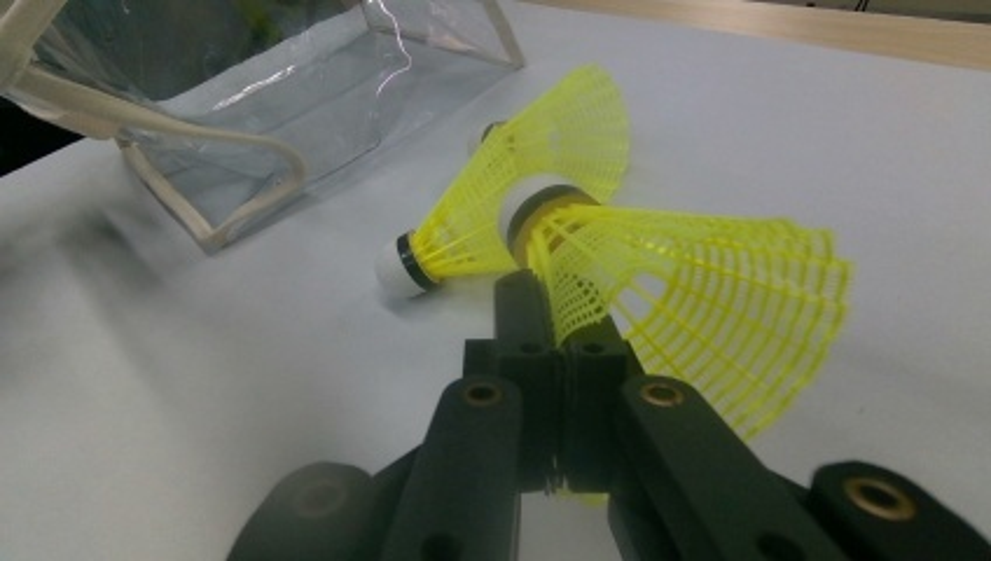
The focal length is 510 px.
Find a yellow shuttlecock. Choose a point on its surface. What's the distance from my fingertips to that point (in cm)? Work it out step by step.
Where the fingertips would meet: pixel (534, 318), depth ≈ 11.2 cm
Yellow shuttlecock: pixel (562, 143), depth ≈ 23.4 cm
Ahead = object depth − fingertip depth = 23.4 − 11.2 = 12.2 cm
Right of the fingertips ≈ 2.3 cm
Down from the fingertips ≈ -7.2 cm
Straight-line distance = √(ahead² + right² + down²) = √(12.2² + 2.3² + (-7.2)²) = 14.4 cm
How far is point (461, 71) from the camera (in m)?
0.378
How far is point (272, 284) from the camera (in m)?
0.257
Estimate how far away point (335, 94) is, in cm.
39.6
